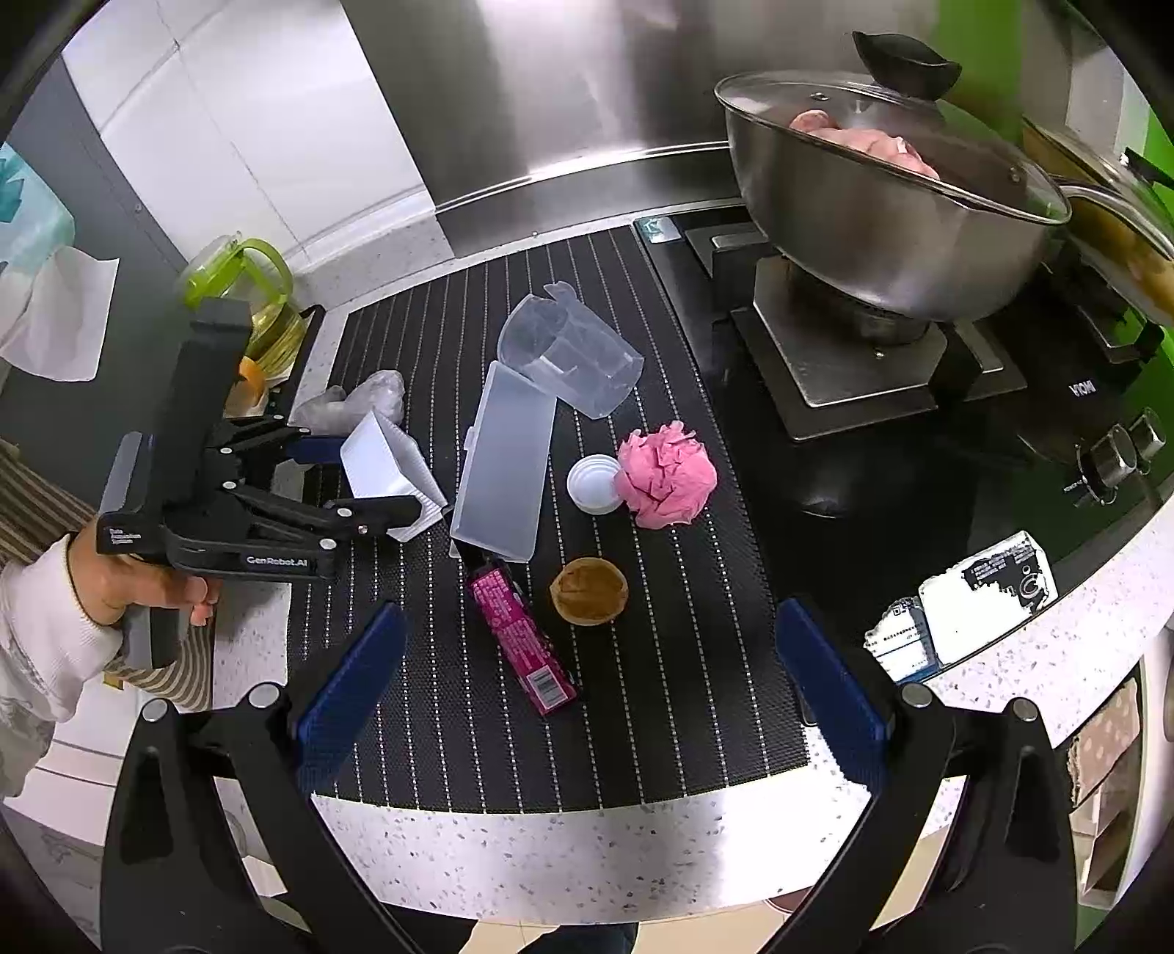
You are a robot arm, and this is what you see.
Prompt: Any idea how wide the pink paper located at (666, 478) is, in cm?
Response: 5.0 cm

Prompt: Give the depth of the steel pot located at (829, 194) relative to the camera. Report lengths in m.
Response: 0.150 m

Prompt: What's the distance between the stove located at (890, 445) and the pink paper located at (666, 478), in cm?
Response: 14.2 cm

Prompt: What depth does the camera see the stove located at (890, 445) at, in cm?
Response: 22.3 cm

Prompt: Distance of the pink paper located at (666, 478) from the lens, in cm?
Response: 21.7 cm

